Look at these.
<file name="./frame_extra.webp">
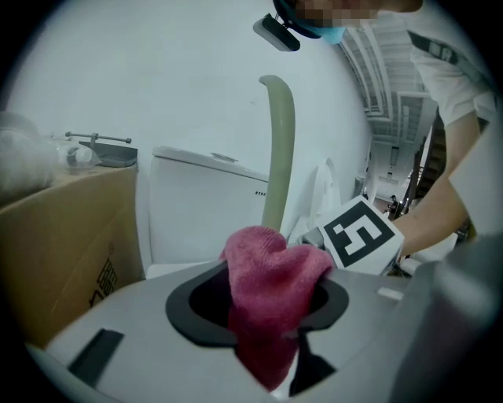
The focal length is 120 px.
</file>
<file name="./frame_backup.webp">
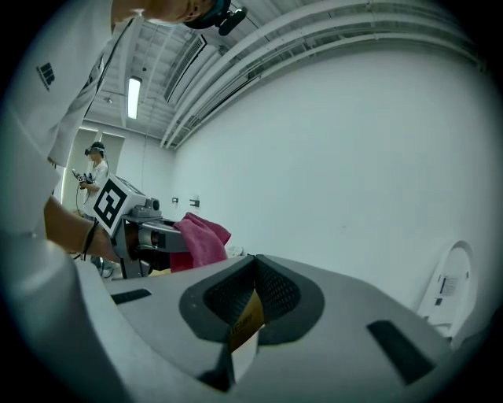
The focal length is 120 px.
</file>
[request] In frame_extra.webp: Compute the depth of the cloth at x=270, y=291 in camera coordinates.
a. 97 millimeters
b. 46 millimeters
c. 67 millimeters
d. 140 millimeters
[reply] c.
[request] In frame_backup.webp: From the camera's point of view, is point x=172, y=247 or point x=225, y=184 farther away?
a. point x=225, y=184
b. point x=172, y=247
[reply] a.
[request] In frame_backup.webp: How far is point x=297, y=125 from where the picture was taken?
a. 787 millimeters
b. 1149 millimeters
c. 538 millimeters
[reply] a.
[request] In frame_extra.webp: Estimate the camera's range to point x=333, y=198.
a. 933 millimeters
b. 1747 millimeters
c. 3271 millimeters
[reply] a.
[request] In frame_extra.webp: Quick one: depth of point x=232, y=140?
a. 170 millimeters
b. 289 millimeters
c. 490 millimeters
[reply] c.
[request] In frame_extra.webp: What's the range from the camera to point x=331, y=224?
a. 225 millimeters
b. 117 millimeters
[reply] b.
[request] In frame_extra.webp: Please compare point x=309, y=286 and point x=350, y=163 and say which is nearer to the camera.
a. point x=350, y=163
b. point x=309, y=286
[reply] b.
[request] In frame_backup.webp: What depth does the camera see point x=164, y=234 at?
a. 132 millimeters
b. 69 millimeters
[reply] a.
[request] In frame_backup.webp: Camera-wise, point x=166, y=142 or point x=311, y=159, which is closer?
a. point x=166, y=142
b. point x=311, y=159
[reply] b.
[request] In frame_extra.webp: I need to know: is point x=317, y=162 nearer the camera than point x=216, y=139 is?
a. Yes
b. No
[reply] b.
